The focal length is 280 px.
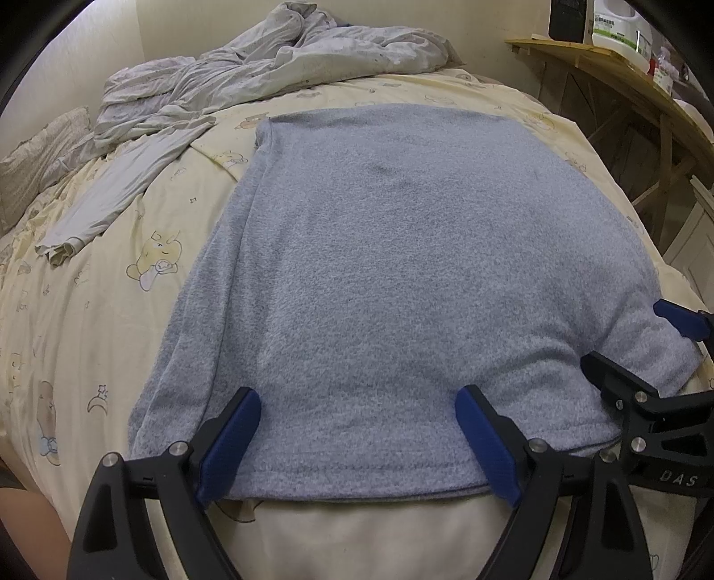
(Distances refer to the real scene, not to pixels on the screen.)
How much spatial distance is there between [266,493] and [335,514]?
2.6 centimetres

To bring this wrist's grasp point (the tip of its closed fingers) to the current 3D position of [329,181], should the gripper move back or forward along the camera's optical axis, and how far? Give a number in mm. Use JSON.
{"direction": "forward", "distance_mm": 52}

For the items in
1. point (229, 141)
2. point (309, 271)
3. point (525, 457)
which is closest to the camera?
point (525, 457)

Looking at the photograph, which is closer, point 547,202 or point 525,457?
point 525,457

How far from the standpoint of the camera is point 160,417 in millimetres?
88

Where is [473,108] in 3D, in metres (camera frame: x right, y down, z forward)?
(0.183, -0.318, 0.318)

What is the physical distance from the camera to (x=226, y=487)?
70 millimetres

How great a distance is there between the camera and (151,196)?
240mm

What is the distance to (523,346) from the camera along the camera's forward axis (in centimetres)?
10.7

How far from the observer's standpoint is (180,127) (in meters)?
0.37

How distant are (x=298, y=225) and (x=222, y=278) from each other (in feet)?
0.18

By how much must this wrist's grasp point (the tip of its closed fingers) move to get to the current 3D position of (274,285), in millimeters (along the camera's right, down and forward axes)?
(-41, -48, 5)

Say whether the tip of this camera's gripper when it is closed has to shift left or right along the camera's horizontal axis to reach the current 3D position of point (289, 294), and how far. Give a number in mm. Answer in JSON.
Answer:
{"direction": "left", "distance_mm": 32}

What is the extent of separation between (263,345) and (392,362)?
5.7 centimetres

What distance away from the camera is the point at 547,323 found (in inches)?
4.35

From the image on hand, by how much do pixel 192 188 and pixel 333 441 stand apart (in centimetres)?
27.1

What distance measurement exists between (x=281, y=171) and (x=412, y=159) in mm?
106

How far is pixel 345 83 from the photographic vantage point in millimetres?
442

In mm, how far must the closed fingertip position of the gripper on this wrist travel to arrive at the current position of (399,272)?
58

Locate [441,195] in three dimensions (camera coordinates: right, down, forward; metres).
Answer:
(0.055, -0.076, 0.162)

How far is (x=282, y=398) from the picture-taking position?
10.5 cm

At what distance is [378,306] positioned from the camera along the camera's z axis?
124 millimetres

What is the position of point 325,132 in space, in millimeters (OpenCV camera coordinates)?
(-31, -180, 236)

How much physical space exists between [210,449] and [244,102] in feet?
2.27

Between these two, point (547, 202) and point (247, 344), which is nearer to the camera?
point (247, 344)

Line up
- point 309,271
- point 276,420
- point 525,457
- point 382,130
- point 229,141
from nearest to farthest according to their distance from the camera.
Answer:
point 525,457 < point 276,420 < point 309,271 < point 382,130 < point 229,141

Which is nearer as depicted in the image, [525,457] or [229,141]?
[525,457]
